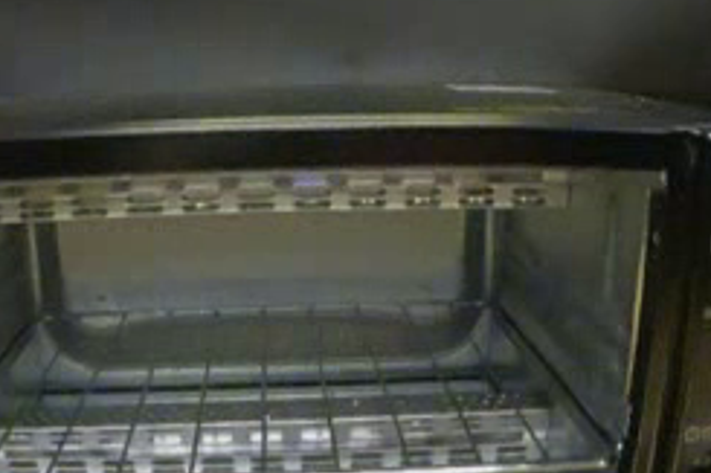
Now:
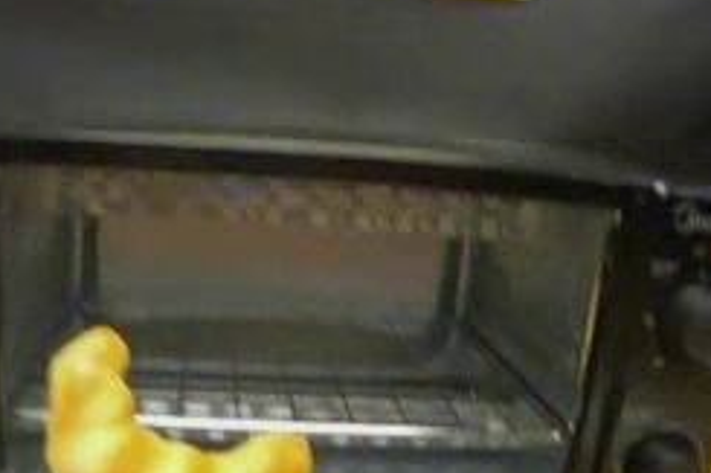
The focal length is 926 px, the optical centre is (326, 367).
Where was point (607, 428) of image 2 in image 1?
[666, 445]
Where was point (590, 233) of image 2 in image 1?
[630, 200]
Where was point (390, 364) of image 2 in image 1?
[406, 355]
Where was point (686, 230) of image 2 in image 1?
out of view
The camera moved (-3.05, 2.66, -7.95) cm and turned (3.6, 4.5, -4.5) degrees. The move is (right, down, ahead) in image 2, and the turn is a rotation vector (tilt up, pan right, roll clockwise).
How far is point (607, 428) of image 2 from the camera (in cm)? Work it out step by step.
Same point in image 1: (666, 445)
Lens distortion: too large to triangulate
Estimated depth: about 35.8 cm
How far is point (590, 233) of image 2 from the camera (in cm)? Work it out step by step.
Same point in image 1: (630, 200)
Lens distortion: too large to triangulate
Estimated depth: about 35.4 cm
